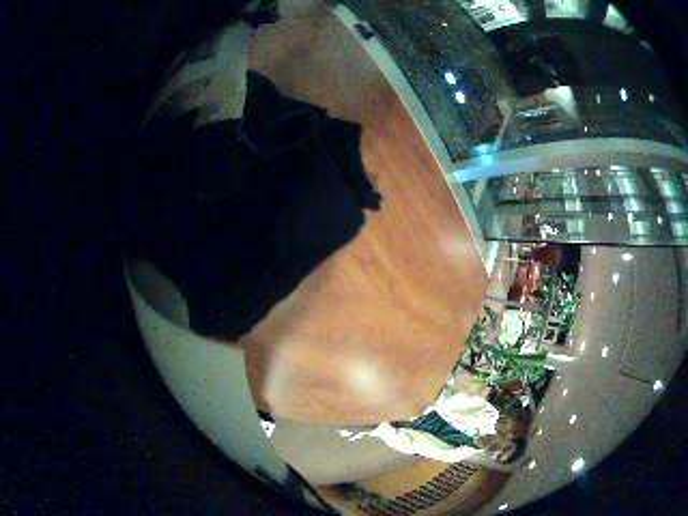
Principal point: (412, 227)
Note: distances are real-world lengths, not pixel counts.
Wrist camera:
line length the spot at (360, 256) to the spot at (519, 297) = 490 cm
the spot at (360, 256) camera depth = 24 cm
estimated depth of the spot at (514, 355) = 52 cm
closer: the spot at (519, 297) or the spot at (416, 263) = the spot at (416, 263)
